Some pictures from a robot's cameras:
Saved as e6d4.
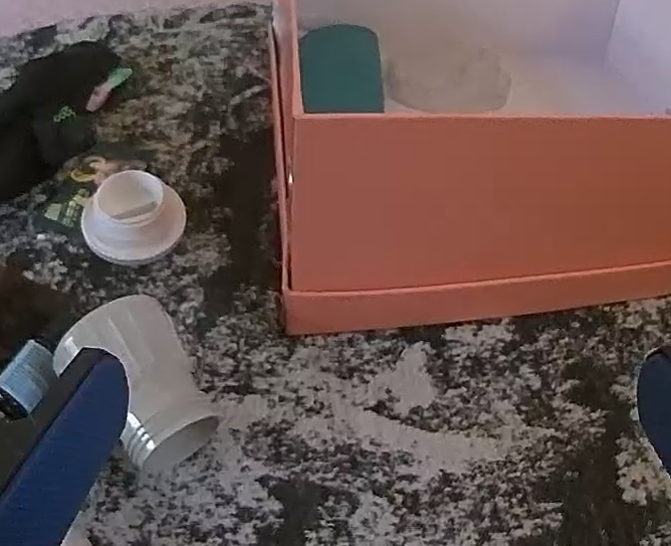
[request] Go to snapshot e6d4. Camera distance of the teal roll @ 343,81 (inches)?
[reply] about 16.3 inches
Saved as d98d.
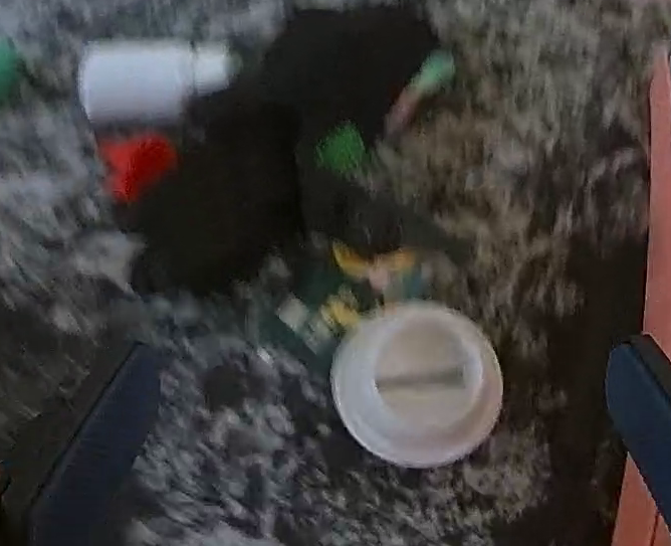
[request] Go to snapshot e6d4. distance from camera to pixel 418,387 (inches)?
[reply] about 11.5 inches
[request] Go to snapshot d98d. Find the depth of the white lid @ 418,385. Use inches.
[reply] about 8.4 inches
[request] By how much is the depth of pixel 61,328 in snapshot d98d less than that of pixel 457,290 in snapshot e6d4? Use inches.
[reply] 1.9 inches
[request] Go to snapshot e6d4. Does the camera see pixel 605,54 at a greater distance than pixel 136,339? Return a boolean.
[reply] true
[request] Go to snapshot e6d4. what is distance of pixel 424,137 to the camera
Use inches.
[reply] about 9.2 inches
